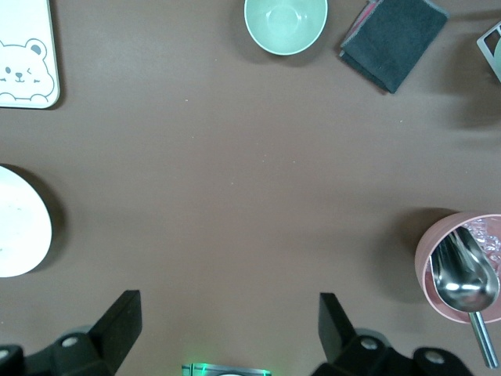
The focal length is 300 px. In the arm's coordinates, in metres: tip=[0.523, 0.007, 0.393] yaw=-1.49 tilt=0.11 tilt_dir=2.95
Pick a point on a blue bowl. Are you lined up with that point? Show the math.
Blue bowl: pixel (284, 27)
Spot straight below the gripper: (250, 174)
Gap right in the picture: about 0.058 m
Gap up in the picture: about 0.236 m
Picture right, in the arm's axes = (cos(yaw), sin(yaw)) = (cos(-1.49), sin(-1.49)) = (0.081, -0.997)
Picture up, in the arm's axes = (-sin(yaw), cos(yaw)) = (0.997, 0.081)
Move = gap right * picture right + gap up * picture up = 0.058 * (0.081, -0.997) + 0.236 * (0.997, 0.081) = (0.240, -0.039) m
Goal = tip + move = (0.523, 0.007) + (0.240, -0.039) = (0.763, -0.032) m
Distance to move = sqrt(0.240^2 + (-0.039)^2) = 0.243 m
Lined up (within 0.02 m)? 0.243 >= 0.02, so no
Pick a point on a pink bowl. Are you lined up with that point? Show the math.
Pink bowl: pixel (435, 234)
Spot straight below the gripper: (250, 174)
Gap right in the picture: about 0.303 m
Gap up in the picture: about -0.092 m
Picture right, in the arm's axes = (cos(yaw), sin(yaw)) = (cos(-1.49), sin(-1.49)) = (0.081, -0.997)
Picture up, in the arm's axes = (-sin(yaw), cos(yaw)) = (0.997, 0.081)
Move = gap right * picture right + gap up * picture up = 0.303 * (0.081, -0.997) + (-0.092) * (0.997, 0.081) = (-0.067, -0.310) m
Goal = tip + move = (0.523, 0.007) + (-0.067, -0.310) = (0.456, -0.303) m
Distance to move = sqrt((-0.067)^2 + (-0.310)^2) = 0.317 m
Lined up (within 0.02 m)? 0.317 >= 0.02, so no
